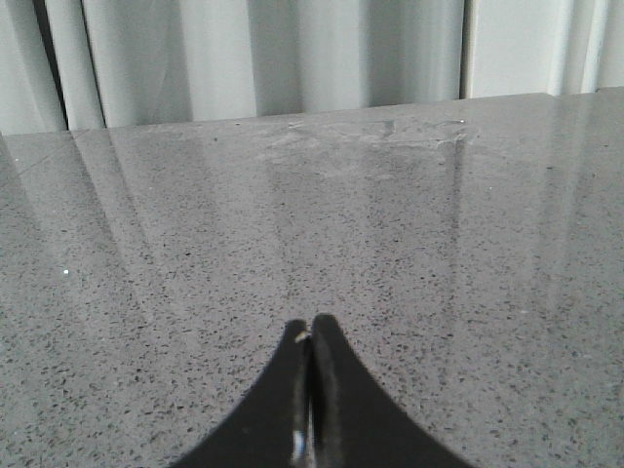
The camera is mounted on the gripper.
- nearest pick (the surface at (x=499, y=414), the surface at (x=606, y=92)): surface at (x=499, y=414)
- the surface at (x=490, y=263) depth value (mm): 296
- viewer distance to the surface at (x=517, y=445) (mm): 181
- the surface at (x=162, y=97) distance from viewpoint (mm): 663
